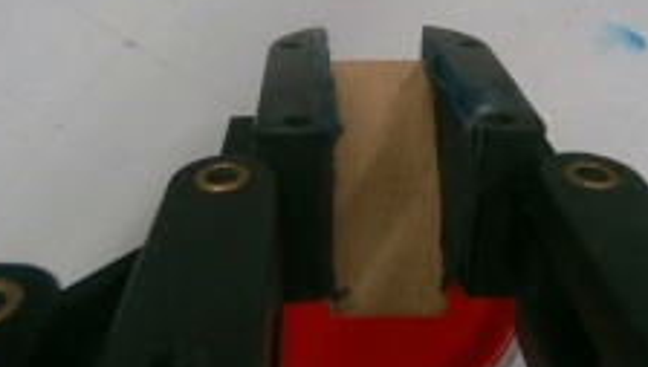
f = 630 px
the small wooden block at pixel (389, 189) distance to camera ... 9.7 centimetres
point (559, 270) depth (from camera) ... 7.2 centimetres
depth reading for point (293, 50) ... 10.2 centimetres
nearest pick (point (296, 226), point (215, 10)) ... point (296, 226)
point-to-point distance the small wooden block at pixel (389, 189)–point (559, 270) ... 3.1 centimetres
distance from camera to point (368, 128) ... 9.8 centimetres
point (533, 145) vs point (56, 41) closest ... point (533, 145)
